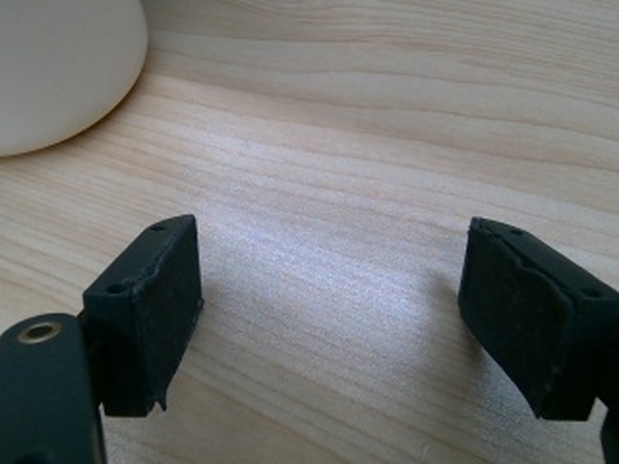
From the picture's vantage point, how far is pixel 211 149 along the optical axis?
5.04 inches

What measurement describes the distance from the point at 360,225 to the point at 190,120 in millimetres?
64

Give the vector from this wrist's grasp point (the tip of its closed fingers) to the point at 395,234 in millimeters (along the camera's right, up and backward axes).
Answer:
(18, 6, -3)

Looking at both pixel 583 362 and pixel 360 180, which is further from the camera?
pixel 360 180

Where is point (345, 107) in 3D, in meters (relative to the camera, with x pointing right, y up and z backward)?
(0.012, 0.041, -0.138)

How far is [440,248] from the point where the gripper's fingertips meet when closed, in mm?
30

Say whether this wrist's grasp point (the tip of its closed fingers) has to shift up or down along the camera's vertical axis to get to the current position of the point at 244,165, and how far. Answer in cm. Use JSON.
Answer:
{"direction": "up", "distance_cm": 2.6}

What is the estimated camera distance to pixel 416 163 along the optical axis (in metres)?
0.128

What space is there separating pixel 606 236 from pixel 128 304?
4.82 inches

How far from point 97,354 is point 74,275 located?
5.6 cm

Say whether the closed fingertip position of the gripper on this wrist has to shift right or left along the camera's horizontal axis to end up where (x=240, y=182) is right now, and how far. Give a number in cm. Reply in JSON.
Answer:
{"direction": "left", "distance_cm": 2.6}

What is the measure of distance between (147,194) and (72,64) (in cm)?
4.0

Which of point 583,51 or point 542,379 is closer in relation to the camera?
point 542,379

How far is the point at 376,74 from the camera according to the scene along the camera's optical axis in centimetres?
14.6

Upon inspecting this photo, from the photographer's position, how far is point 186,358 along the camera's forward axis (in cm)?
9.8

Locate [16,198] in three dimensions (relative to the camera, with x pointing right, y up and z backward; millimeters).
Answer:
(-84, 10, -118)

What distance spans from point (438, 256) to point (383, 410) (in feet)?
0.139

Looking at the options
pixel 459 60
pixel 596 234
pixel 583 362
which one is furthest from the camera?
pixel 459 60

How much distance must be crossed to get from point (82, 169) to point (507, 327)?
0.119 m

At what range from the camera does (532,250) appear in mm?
76

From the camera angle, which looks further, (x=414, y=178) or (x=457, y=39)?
(x=457, y=39)

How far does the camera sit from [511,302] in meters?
0.075

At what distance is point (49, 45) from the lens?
105 millimetres

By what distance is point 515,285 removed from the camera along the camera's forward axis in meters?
0.074

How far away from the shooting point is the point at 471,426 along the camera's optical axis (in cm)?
9.3

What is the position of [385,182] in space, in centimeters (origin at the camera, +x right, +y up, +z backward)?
(2.2, 1.4, -12.4)

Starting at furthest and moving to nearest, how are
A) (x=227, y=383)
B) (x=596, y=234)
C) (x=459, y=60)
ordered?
(x=459, y=60)
(x=596, y=234)
(x=227, y=383)
